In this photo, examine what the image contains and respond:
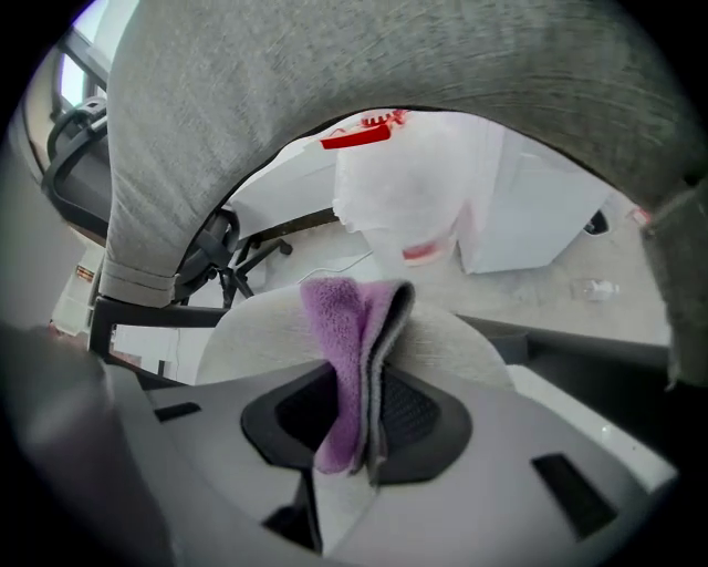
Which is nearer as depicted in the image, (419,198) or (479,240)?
(419,198)

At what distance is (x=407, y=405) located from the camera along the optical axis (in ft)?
0.233

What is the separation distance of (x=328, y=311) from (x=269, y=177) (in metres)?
0.777

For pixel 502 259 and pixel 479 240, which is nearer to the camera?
pixel 479 240

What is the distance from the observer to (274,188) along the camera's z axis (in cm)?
66.1

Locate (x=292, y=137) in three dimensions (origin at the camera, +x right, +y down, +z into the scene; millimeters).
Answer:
(-52, -113, 105)

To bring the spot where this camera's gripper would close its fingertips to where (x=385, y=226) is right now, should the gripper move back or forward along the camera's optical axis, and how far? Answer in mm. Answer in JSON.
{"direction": "forward", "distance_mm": 190}

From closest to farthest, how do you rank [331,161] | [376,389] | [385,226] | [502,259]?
[376,389] < [385,226] < [502,259] < [331,161]

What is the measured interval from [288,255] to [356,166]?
784 millimetres

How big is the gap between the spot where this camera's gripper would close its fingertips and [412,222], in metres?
0.263

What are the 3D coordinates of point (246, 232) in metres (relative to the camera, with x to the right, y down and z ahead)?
(-0.730, -0.313, 0.955)

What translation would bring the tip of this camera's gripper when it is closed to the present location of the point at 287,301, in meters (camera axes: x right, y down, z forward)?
(-0.067, -0.030, 0.060)

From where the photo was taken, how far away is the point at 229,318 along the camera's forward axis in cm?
19.7

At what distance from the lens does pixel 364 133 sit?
0.530 feet

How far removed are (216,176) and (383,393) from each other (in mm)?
247

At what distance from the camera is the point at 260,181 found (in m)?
0.621

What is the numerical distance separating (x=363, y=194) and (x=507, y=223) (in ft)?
1.003

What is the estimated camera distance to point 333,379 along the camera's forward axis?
0.091 m

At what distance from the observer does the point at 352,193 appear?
26.6 cm

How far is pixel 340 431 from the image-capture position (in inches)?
3.43

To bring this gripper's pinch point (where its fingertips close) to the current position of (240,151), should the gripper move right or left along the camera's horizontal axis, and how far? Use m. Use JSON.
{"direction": "left", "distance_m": 0.098}

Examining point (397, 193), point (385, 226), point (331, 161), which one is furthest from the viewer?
point (331, 161)

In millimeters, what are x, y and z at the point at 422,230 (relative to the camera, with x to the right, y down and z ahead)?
(128, -97, 311)

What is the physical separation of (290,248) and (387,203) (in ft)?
2.558

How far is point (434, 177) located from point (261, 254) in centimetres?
90.0

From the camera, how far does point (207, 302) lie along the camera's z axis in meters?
0.870
